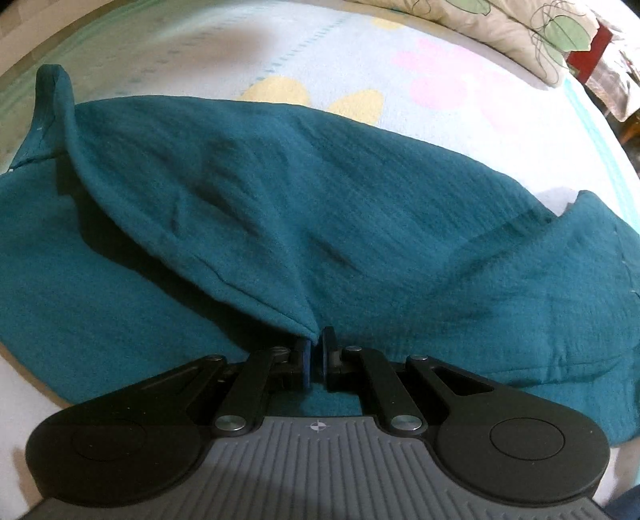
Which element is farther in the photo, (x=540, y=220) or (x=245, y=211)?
(x=540, y=220)

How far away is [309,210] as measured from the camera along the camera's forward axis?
6.25 inches

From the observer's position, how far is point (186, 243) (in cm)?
14.0

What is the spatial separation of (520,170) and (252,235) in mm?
267

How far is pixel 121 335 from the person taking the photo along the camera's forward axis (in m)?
0.12

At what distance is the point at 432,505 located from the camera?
3.7 cm

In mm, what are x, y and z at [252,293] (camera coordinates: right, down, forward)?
(-35, 11, 138)

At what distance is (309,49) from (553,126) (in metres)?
0.37

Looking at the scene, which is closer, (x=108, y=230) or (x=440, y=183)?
(x=108, y=230)

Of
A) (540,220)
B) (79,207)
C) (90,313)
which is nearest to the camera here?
(90,313)

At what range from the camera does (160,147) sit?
0.484ft

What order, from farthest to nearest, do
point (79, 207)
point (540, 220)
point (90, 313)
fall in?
point (540, 220), point (79, 207), point (90, 313)

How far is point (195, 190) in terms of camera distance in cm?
14.8

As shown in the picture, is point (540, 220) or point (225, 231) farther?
point (540, 220)

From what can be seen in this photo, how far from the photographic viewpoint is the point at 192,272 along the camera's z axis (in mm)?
137

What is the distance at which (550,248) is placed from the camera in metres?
0.18

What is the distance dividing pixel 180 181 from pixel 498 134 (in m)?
0.31

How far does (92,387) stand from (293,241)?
135 mm

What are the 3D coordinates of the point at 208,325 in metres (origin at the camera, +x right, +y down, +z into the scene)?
(-0.058, 0.028, 0.138)

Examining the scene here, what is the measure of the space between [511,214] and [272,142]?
0.17 m

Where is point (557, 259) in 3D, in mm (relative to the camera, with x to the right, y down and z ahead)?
(179, -8, 182)

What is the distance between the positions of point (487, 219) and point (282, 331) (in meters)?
0.15

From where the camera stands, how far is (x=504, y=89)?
13.25 inches
